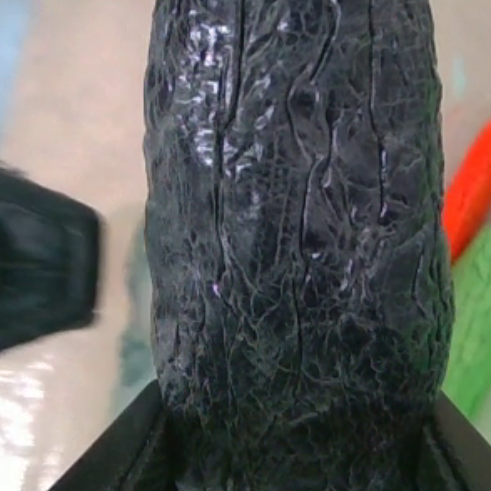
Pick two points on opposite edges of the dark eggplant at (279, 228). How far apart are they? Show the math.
Physical span: about 3.8 cm
Edge pixels: (146, 235), (441, 221)
Apparent span = sqrt((441 - 146)^2 + (235 - 221)^2) = 295 px
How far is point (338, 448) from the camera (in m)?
0.083
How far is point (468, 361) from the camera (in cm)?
30.6
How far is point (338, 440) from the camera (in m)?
0.083
